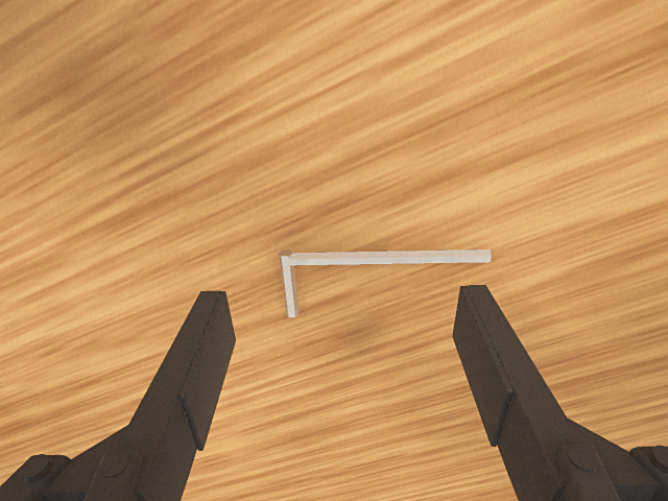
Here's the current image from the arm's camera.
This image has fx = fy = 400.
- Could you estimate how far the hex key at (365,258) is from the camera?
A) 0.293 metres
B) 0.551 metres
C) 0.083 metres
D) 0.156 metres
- D) 0.156 metres
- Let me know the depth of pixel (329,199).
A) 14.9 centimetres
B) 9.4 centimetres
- A) 14.9 centimetres
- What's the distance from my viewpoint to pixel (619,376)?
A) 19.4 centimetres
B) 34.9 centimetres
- A) 19.4 centimetres
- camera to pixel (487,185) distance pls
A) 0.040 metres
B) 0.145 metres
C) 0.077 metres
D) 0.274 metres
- B) 0.145 metres
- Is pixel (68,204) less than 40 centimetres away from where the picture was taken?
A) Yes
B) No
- A) Yes
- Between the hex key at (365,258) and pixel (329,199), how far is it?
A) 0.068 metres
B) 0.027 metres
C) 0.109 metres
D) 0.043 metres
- B) 0.027 metres
